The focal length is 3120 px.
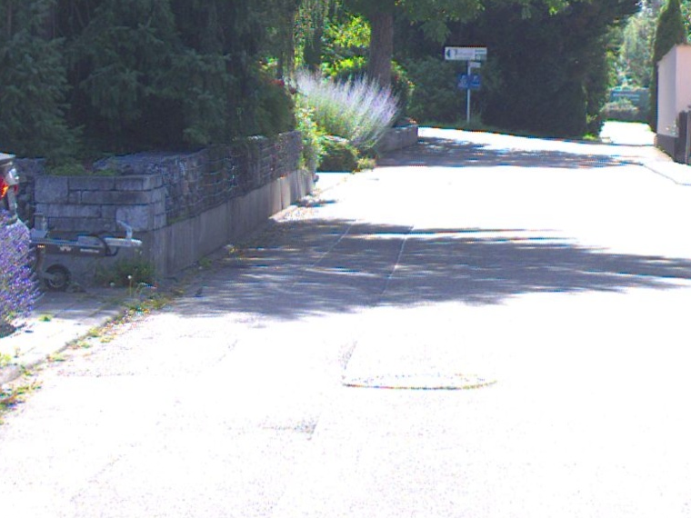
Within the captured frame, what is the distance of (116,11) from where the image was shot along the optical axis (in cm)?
2883

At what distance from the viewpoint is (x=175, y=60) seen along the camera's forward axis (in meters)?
27.6

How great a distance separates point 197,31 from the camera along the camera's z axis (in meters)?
27.9

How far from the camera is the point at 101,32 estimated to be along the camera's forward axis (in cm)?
2960

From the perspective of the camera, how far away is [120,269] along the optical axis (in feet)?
76.2

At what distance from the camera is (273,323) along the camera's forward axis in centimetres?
1892

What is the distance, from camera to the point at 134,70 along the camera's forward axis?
89.1ft

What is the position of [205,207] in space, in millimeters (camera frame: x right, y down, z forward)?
(-1120, -406, 24785)

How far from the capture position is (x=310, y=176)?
38758 mm

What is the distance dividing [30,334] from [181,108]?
46.1 feet

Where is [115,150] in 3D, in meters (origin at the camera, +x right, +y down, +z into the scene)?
(-2.04, -0.95, 27.66)

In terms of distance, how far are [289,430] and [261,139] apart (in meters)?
17.3

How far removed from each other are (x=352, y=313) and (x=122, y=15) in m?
8.25

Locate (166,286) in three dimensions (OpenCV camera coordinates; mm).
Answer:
(-1250, 193, 21812)

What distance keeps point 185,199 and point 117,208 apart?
62 cm

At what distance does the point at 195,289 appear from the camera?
22070mm

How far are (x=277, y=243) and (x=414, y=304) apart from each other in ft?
26.1
